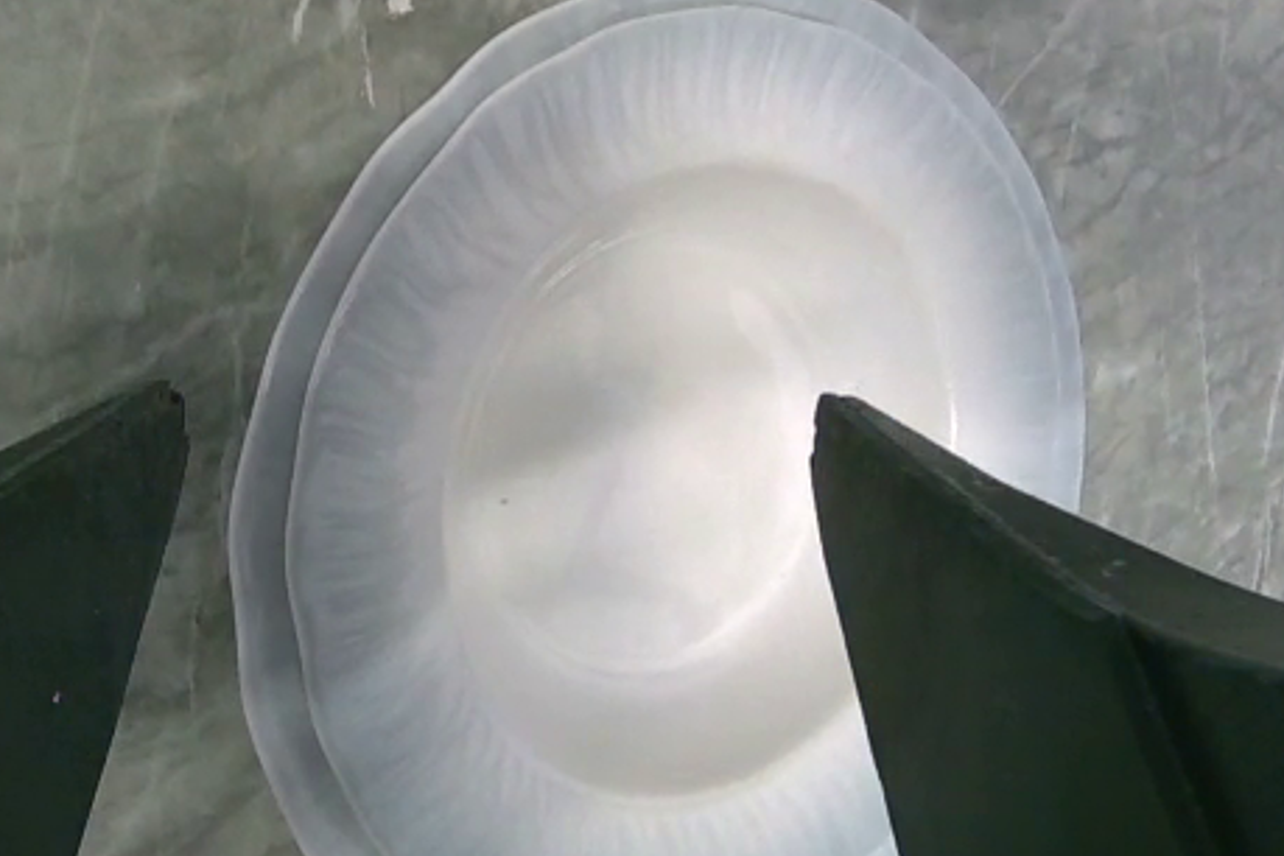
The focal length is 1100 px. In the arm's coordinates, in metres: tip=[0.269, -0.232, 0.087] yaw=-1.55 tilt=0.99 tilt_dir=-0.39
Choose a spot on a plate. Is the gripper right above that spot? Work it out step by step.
Plate: at (731, 214)
Spot straight below the gripper: (411, 393)
Error right in the image ≈ 0.078 m
Error up in the image ≈ 0.032 m
Image right, in the arm's axes = (cos(yaw), sin(yaw)) = (cos(-1.55), sin(-1.55)) = (0.021, -1.000)
Image up, in the arm's axes = (-sin(yaw), cos(yaw)) = (1.000, 0.021)
Move = error right * image right + error up * image up = 0.078 * (0.021, -1.000) + 0.032 * (1.000, 0.021) = (0.034, -0.077) m
Goal = tip + move = (0.269, -0.232) + (0.034, -0.077) = (0.303, -0.309) m
Distance to move = sqrt(0.034^2 + (-0.077)^2) = 0.084 m
Lined up (within 0.02 m)? 0.084 >= 0.02, so no
